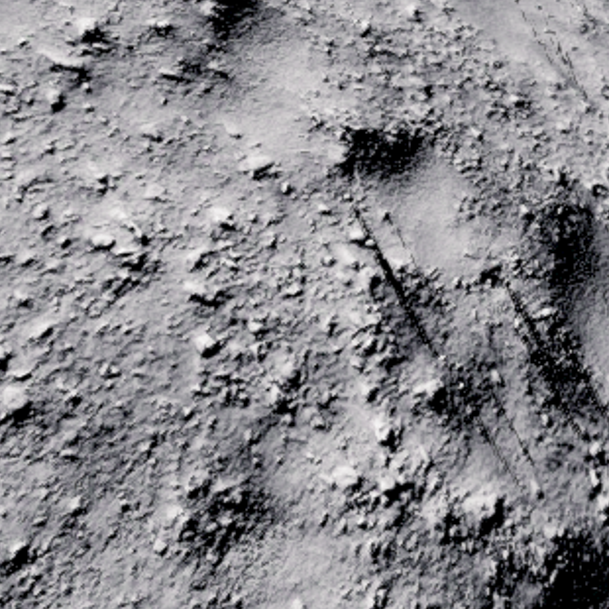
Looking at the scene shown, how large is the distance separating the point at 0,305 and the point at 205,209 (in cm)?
88

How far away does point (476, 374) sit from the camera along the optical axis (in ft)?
9.08

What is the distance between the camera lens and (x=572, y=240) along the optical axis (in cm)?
362

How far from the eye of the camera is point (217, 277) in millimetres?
2288

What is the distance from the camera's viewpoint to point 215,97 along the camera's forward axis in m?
2.70

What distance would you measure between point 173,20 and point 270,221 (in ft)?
3.73

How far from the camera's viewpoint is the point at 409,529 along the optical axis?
2260 millimetres

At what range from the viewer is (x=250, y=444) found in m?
2.08

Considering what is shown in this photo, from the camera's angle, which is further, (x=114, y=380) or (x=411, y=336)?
(x=411, y=336)

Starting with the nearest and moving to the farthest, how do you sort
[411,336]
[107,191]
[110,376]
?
[110,376] → [107,191] → [411,336]

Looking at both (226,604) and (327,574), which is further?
(327,574)

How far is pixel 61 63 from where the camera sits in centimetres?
232

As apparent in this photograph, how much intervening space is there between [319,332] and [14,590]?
130 centimetres

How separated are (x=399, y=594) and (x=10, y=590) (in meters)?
1.16

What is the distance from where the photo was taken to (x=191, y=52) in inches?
108

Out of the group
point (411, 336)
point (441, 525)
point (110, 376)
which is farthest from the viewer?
point (411, 336)

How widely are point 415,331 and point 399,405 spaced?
357mm

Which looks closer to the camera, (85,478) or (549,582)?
(85,478)

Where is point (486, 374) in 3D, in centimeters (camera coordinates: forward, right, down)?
(280, 71, 26)

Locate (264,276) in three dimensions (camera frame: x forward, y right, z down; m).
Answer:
(2.41, -0.17, -0.12)

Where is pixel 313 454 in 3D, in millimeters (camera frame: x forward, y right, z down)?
(2193, 9, 479)

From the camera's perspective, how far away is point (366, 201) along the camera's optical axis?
2.91 m

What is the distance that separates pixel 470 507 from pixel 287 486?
0.72m
